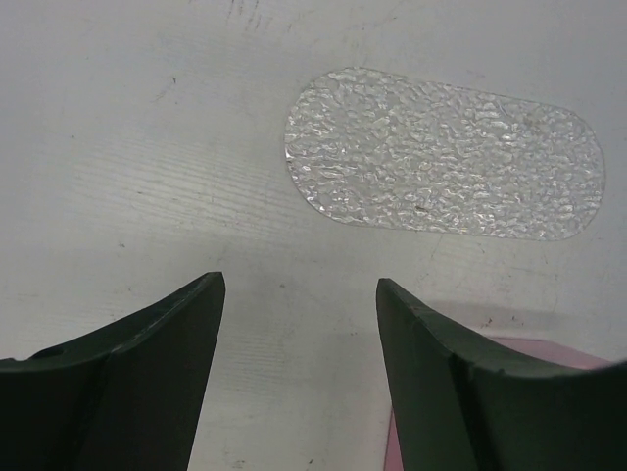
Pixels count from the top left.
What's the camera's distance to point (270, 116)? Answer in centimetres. around 27.3 cm
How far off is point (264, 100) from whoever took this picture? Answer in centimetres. around 27.1 cm
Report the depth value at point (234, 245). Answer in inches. around 10.6 in
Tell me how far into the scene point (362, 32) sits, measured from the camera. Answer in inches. around 11.4 in
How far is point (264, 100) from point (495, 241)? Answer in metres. around 0.219 m
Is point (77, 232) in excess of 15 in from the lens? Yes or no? no
